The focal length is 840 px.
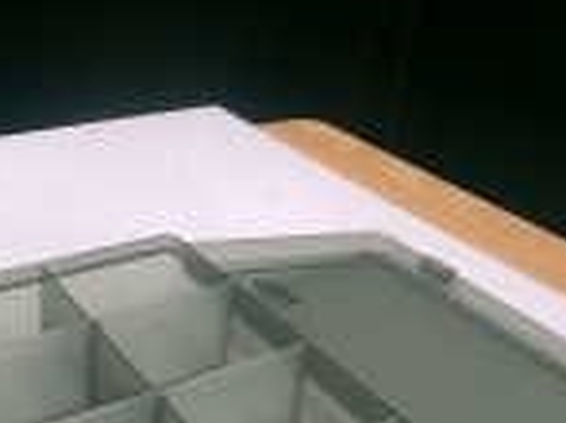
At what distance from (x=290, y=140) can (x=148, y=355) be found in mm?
355

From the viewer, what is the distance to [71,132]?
584 mm

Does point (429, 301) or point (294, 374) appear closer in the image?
point (294, 374)

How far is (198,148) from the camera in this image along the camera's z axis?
57.8cm

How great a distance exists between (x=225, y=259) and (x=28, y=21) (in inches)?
24.01

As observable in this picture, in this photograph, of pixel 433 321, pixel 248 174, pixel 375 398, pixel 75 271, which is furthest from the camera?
pixel 248 174

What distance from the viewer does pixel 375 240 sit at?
0.460m

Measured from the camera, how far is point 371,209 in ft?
1.701

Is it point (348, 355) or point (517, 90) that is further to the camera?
point (517, 90)

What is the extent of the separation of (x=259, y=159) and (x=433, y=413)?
0.273 metres

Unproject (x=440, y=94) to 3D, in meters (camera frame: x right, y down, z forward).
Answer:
(0.282, -0.214, 1.588)

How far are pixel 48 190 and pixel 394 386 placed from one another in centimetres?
25.2

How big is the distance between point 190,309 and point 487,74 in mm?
1399

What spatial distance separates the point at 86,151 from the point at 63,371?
10.73 inches

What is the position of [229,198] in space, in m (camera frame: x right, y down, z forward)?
(-0.034, -0.008, 0.512)

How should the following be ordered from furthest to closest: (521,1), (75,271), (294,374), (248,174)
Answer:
(521,1) > (248,174) > (75,271) > (294,374)

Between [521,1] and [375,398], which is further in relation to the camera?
[521,1]

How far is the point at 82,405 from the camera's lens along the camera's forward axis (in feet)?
1.033

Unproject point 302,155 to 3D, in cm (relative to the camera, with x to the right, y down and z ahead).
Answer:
(1.1, -3.8, 58.9)

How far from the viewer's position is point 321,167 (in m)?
0.574

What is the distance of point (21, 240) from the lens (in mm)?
434

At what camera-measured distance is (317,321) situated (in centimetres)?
37.6

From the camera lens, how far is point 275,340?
1.088ft
